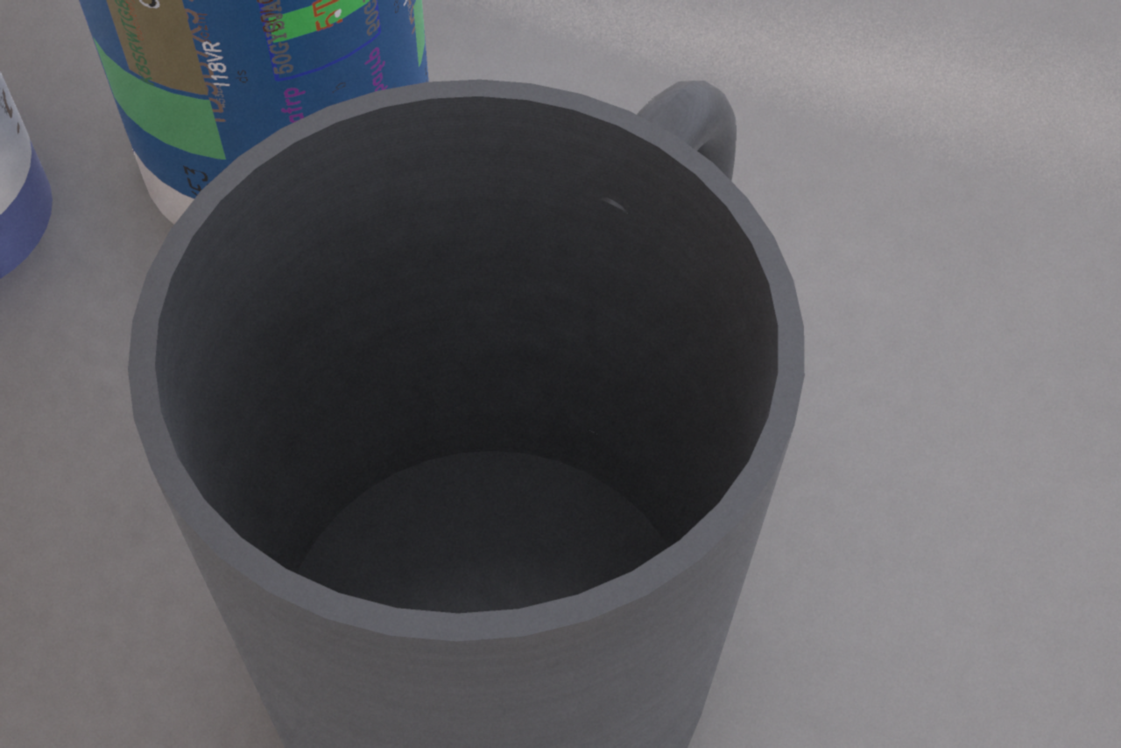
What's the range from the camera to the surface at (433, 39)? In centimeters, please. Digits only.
32.1
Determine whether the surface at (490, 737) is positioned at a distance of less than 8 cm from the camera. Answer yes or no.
No
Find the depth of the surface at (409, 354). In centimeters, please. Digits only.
22.5
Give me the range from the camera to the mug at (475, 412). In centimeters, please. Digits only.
24.5
